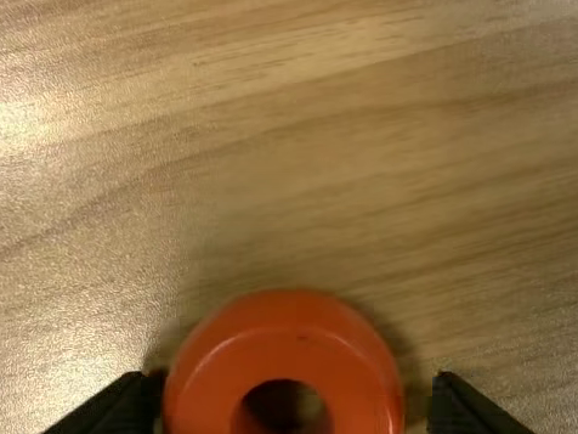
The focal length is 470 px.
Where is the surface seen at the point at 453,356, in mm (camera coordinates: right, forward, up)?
(34, 97, -29)

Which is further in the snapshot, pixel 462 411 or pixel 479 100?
pixel 479 100

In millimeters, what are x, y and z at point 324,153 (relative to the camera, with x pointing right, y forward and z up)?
(7, 95, 13)

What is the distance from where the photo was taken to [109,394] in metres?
0.079

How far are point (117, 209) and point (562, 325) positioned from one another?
3.72 inches

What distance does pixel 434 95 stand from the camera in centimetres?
9.5

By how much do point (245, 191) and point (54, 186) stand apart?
3.9 centimetres

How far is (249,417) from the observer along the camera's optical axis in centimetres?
9.1

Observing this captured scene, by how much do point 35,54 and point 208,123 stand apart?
37mm

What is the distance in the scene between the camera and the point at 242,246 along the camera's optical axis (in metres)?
0.095

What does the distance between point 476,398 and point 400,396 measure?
12mm

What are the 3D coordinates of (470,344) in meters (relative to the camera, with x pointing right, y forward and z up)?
(0.037, 0.097, -0.026)

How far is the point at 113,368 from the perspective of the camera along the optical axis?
9.6 cm

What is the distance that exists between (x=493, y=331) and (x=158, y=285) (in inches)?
2.73

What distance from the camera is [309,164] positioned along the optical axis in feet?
0.312

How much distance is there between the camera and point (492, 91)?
0.313ft

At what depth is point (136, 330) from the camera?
0.313ft

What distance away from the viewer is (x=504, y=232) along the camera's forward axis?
0.315 feet

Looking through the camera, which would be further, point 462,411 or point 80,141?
point 80,141
